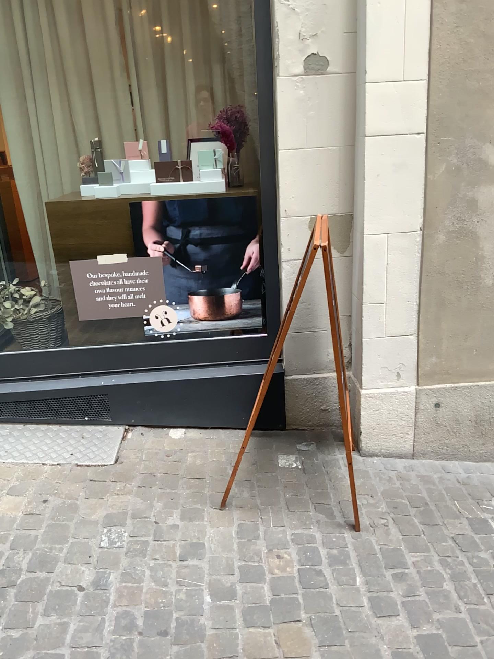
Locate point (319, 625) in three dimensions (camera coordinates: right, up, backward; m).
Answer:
(0.24, -0.98, -1.77)

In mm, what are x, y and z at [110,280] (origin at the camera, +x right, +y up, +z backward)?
(-653, 201, -2639)

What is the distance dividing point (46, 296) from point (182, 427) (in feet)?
3.84

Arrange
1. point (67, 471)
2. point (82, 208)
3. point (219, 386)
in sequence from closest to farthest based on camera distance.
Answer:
point (67, 471) < point (82, 208) < point (219, 386)

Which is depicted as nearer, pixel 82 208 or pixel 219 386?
pixel 82 208

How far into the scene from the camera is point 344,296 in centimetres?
248

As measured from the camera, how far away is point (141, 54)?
2869mm

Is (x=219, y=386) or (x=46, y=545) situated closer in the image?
(x=46, y=545)

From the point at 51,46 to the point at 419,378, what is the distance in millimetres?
2524

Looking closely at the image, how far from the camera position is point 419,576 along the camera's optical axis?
199 centimetres

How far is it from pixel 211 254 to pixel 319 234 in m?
0.74

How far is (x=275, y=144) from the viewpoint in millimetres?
2424

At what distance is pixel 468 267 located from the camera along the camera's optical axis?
2414 mm

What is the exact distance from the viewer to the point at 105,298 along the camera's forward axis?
2670mm

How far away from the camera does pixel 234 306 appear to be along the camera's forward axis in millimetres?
2717

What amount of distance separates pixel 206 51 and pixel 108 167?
80 cm

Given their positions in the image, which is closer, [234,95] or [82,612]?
[82,612]

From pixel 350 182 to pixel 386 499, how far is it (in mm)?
1415

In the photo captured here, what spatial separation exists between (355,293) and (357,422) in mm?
630

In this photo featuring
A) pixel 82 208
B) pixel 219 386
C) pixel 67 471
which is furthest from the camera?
pixel 219 386

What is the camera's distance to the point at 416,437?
2.69 meters

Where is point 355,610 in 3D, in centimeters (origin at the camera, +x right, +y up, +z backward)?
(37, -97, -184)

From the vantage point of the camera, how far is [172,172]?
2.82 metres
